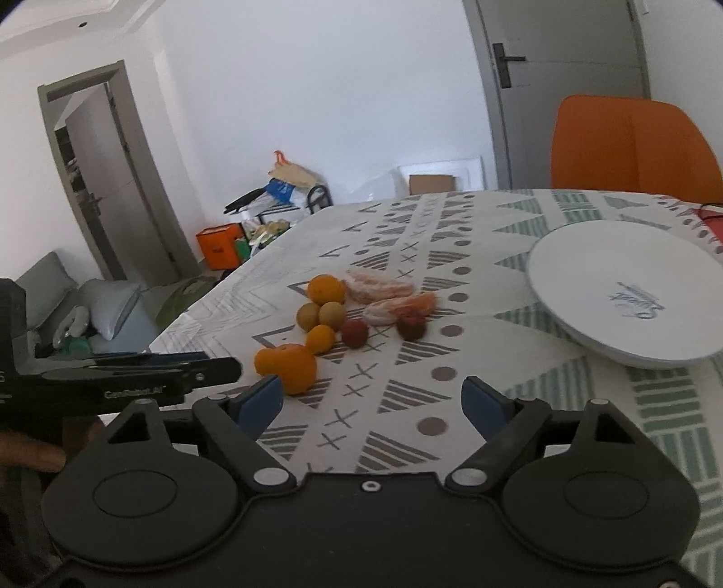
> distance from the surface at (x=496, y=259) to the surface at (x=537, y=324)? Roughly is fine.
11 cm
> Depth check: which is nearer the camera, the surface at (x=418, y=138) or the surface at (x=537, y=324)?
the surface at (x=537, y=324)
> depth of the surface at (x=599, y=187)
Roughly is fine.
58 cm
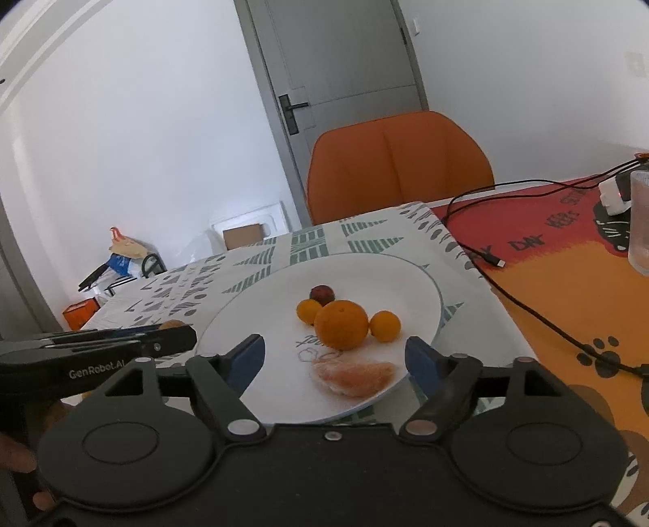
> distance from the surface at (x=474, y=84) to the surface at (x=297, y=172)? Roughly is fine.
103 cm
> Depth check: which is nearer the camera, the surface at (x=474, y=84) or the surface at (x=269, y=44)?
the surface at (x=474, y=84)
> depth of the surface at (x=411, y=69)
Roughly is fine.
138 cm
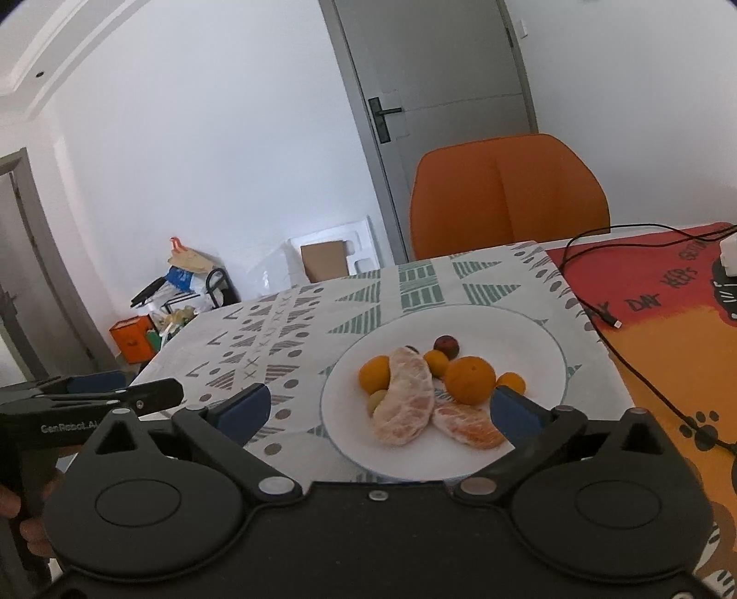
> distance from the surface at (x=111, y=204) to the surface at (x=211, y=338)? Roughly is fine.
208 cm
> Depth check: which is nearer the camera, the surface at (x=122, y=118) or the surface at (x=211, y=338)?
the surface at (x=211, y=338)
> depth of the surface at (x=392, y=180)
Roughly is fine.
162 cm
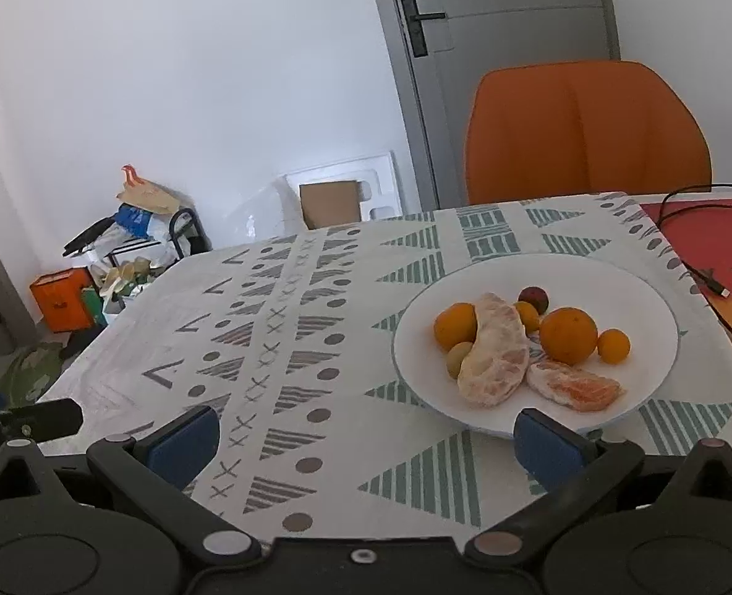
> distance from the surface at (x=599, y=0) to the surface at (x=570, y=169)? Roughly is fine.
113 cm
> Depth check: which is nearer the camera, the surface at (x=613, y=538) or the surface at (x=570, y=169)?
the surface at (x=613, y=538)
> depth of the surface at (x=179, y=375)
Roughly is fine.
41 cm
